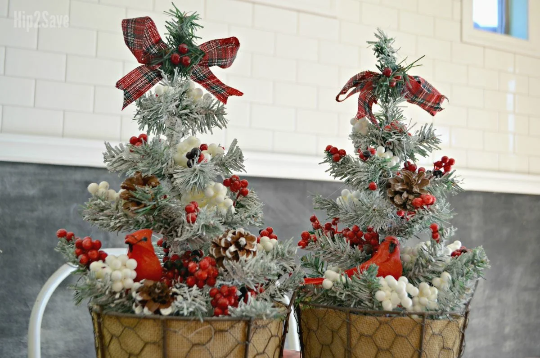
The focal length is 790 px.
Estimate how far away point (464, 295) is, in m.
1.046
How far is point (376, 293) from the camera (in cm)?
100.3
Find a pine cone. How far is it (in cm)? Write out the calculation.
Position in the image: (234, 246)
Endpoints: (209, 251), (256, 241)
Span in pixels = sqrt((256 - 209)**2 + (251 - 241)**2) = 48 px
Physical span ~ 5.9 cm
Depth = focal length * physical span / span in pixels = 790 * 5.9 / 48 = 97.1 cm
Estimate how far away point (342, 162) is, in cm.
114.7
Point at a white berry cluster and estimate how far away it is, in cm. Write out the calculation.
Position in the image: (402, 293)
Endpoints: (375, 292), (436, 299)
Span in pixels = sqrt((436 - 375)**2 + (299 - 292)**2) = 61 px
Physical span ~ 7.9 cm
Depth = focal length * physical span / span in pixels = 790 * 7.9 / 61 = 102.3 cm
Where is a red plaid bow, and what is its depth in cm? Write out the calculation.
Position in the image: (155, 51)
Endpoints: (126, 44), (231, 64)
Span in pixels = sqrt((231 - 126)**2 + (64 - 44)**2) = 107 px
Physical span ~ 14.4 cm
Depth = focal length * physical span / span in pixels = 790 * 14.4 / 107 = 106.3 cm
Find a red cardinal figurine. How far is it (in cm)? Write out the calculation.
Position in the image: (378, 259)
Endpoints: (304, 284), (399, 255)
Span in pixels = sqrt((399 - 304)**2 + (284 - 255)**2) = 99 px
Physical span ~ 13.5 cm
Depth = focal length * physical span / span in pixels = 790 * 13.5 / 99 = 107.7 cm
